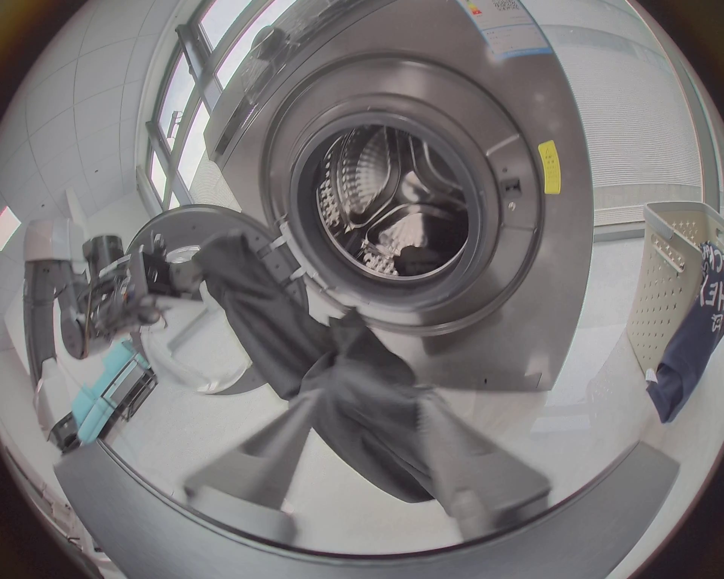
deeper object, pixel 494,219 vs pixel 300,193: Pixel 300,193.
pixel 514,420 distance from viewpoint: 0.320 m.
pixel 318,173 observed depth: 0.321 m.
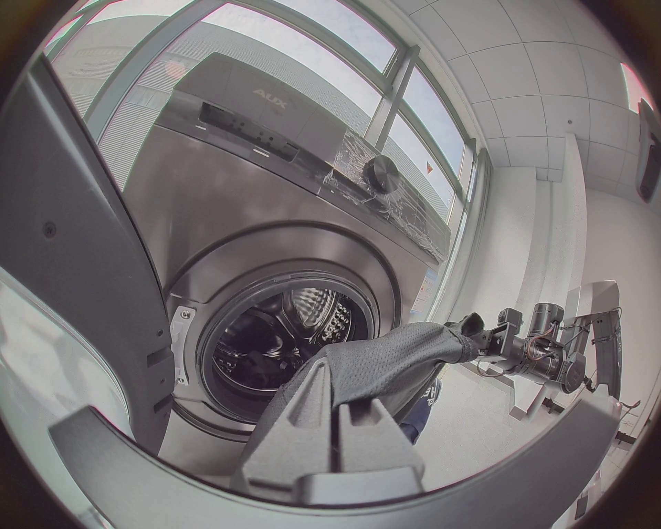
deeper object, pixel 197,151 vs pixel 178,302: Pixel 178,302.
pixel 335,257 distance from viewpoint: 0.264 m.
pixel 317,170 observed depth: 0.205 m.
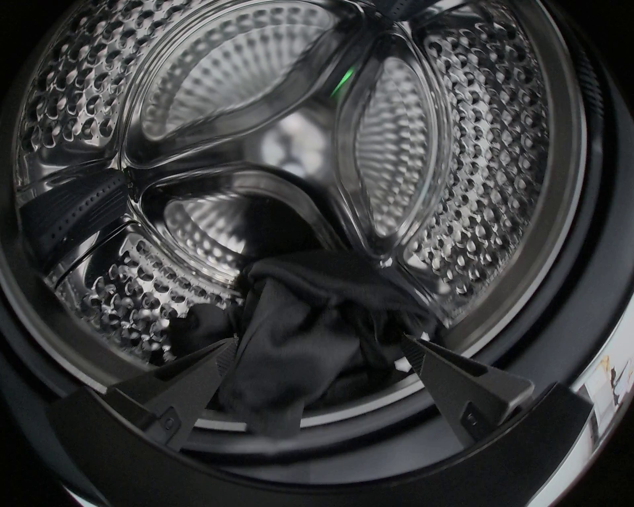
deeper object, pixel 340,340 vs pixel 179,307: Pixel 179,307.
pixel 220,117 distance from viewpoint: 0.145 m.
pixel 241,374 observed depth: 0.080 m.
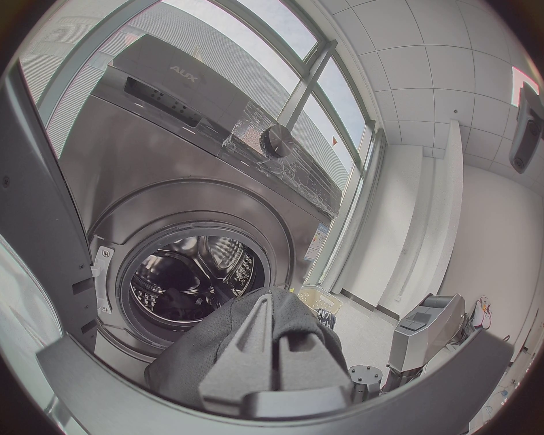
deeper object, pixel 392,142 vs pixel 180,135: Pixel 392,142.
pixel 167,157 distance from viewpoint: 0.164 m.
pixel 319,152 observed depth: 1.470 m.
